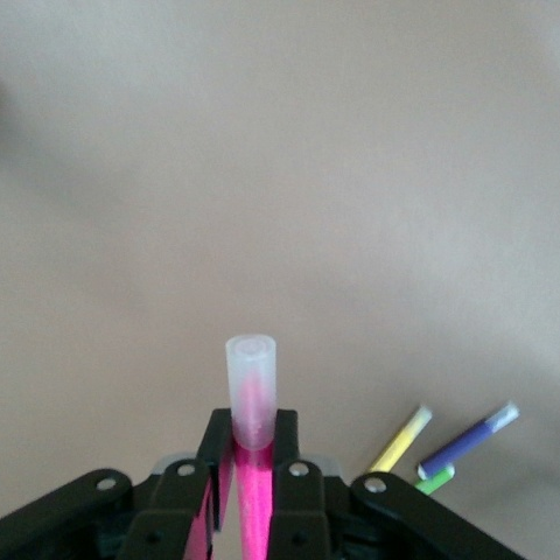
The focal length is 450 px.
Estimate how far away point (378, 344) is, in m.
0.479
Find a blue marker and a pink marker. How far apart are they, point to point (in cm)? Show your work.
Blue marker: pixel (484, 428), depth ≈ 50.9 cm
Pink marker: pixel (251, 352), depth ≈ 13.4 cm
Difference across the image ≈ 27.8 cm
Depth difference = 50.9 − 13.4 = 37.5 cm
Straight-line distance = √(difference across the image² + depth difference²) = √(27.8² + 37.5²) = 46.7 cm
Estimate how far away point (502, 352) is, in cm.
49.1
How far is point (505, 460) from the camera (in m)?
0.532
